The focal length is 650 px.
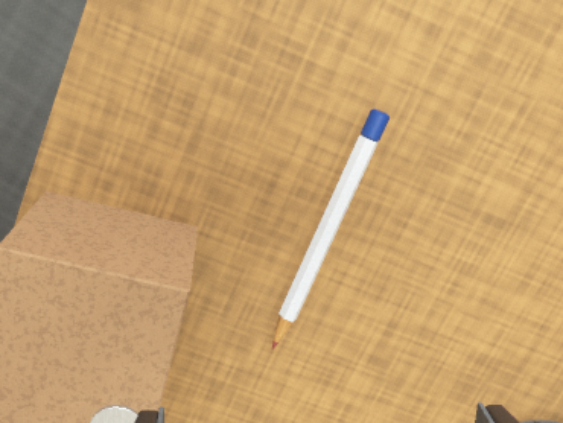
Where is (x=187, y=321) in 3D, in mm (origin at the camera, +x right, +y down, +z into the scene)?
(-46, 54, 319)

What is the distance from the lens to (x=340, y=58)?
0.930 ft

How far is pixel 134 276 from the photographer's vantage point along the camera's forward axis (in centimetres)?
23.7

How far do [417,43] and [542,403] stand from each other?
0.201 m

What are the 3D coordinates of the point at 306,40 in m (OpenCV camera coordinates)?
(0.010, -0.073, 0.280)

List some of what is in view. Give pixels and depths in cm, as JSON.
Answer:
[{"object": "box", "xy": [70, 352], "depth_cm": 24.3}, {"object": "pencil", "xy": [332, 219], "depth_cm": 29.8}]

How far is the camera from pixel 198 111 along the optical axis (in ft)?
0.938

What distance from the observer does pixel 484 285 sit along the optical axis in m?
0.325

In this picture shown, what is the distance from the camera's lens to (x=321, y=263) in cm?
30.9

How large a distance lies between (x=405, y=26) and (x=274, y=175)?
8.5 centimetres

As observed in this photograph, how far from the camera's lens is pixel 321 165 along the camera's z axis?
0.979ft

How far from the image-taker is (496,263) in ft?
1.054

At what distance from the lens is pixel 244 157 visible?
0.965ft
